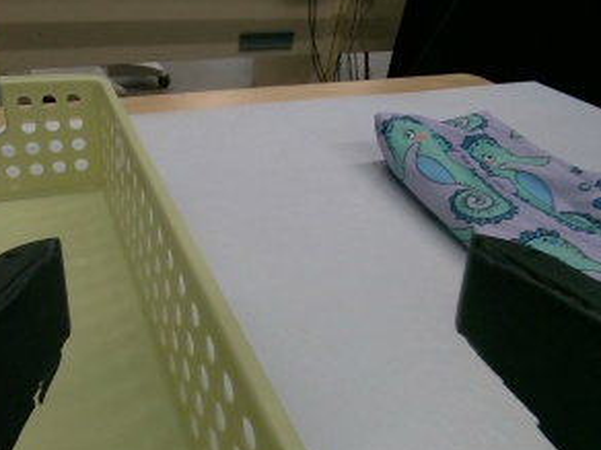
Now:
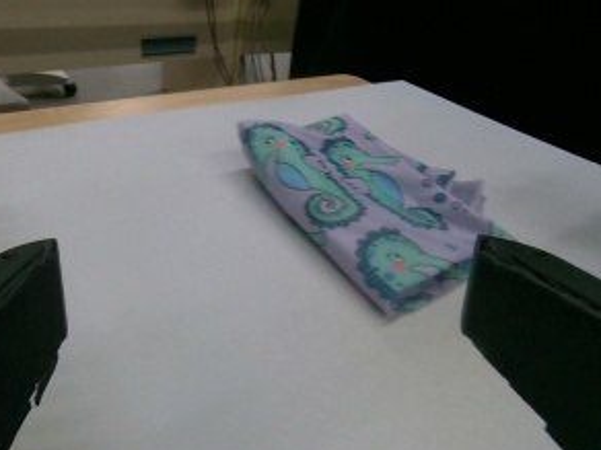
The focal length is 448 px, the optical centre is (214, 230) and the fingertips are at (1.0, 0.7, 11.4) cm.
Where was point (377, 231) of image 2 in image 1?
[533, 231]
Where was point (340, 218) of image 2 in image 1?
[490, 215]
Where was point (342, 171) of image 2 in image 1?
[487, 169]
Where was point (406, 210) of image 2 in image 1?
[559, 213]
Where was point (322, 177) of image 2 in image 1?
[467, 173]
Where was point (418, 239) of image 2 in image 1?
[581, 243]
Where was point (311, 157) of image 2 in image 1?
[454, 152]
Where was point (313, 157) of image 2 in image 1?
[456, 152]
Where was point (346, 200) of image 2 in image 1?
[496, 198]
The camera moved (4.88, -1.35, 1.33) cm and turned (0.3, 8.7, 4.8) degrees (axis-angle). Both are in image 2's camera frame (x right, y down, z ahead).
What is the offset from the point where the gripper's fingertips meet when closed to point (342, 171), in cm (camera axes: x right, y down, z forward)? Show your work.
Match in image 1: (487, 169)
Lens distortion: small
Corrected for the turn = (487, 169) rotated by (-0.3, -8.7, -4.8) degrees = (396, 158)
Disparity in x = 396 - 342 = 54 px
Pixels from centre = 396 - 214 = 182 px
Depth = (focal length * move right - pixels from centre * move ahead) / disparity = (448 * 4.88 - 182 * 1.33) / 54 = (2186.24 - 242.06) / 54 = 1944.18 / 54 = 36.0 cm
Right of the camera = (x - centre x) * depth / focal length = (342 - 214) * 36.0 / 448 = 10.3 cm
Down from the camera = (y - centre y) * depth / focal length = (171 - 230) * 36.0 / 448 = -4.7 cm
From the fingertips = (right, down, depth) - fingertips = (10.3, -4.7, 36.0) - (1.0, 0.7, 11.4) = (9.3, -5.4, 24.6) cm
Would closing now pinch that exact spot? no
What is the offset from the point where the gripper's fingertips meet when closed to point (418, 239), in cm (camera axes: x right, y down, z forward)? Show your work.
Match in image 1: (581, 243)
Lens distortion: small
Corrected for the turn = (581, 243) rotated by (-0.3, -8.7, -4.8) degrees = (479, 219)
Disparity in x = 479 - 418 = 61 px
Pixels from centre = 479 - 214 = 265 px
Depth = (focal length * move right - pixels from centre * move ahead) / disparity = (448 * 4.88 - 265 * 1.33) / 61 = (2186.24 - 352.45) / 61 = 1833.79 / 61 = 30.1 cm
Right of the camera = (x - centre x) * depth / focal length = (418 - 214) * 30.1 / 448 = 13.7 cm
Down from the camera = (y - centre y) * depth / focal length = (239 - 230) * 30.1 / 448 = 0.6 cm
From the fingertips = (right, down, depth) - fingertips = (13.7, 0.6, 30.1) - (1.0, 0.7, 11.4) = (12.7, -0.1, 18.7) cm
Would closing now pinch that exact spot? no
